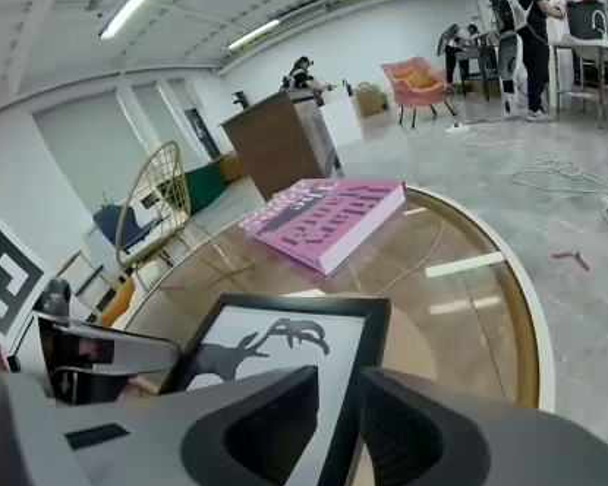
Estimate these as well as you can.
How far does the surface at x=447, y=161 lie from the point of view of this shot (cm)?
128.8

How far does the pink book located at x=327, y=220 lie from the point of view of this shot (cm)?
29.2

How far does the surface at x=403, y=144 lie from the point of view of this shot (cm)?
188.0

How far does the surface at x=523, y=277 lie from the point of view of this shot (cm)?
13.7

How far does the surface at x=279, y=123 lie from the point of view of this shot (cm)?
125.7

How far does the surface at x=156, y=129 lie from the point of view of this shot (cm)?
333.7

